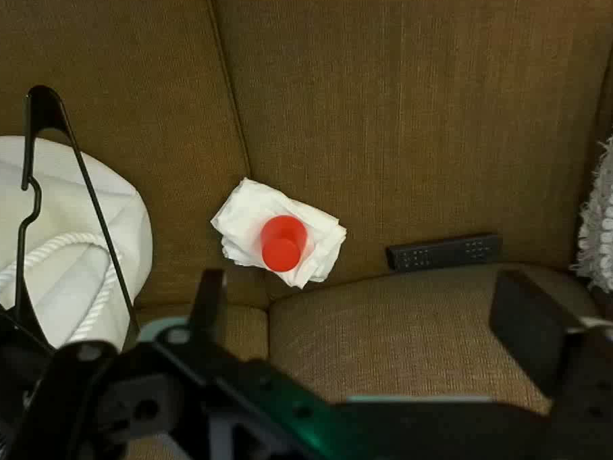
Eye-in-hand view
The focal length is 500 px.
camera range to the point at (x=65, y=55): 73 centimeters
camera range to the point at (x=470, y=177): 79 centimeters
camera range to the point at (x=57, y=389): 9 centimeters
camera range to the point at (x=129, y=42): 72 centimeters
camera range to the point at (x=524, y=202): 81 centimeters
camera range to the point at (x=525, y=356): 14 centimeters
